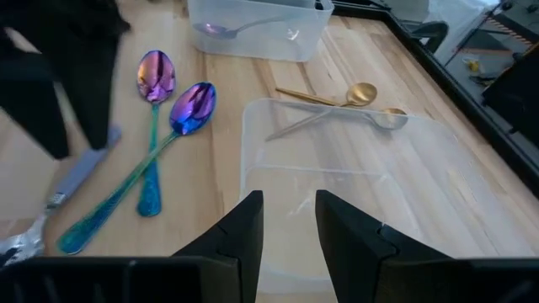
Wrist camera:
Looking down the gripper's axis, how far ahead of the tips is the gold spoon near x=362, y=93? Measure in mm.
Roughly 283 millimeters ahead of the tips.
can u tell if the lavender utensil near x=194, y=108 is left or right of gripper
My answer: left.
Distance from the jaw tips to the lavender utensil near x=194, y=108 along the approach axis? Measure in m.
About 0.187 meters, forward only.
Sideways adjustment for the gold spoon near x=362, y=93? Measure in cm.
11.9 centimeters to the right, approximately.
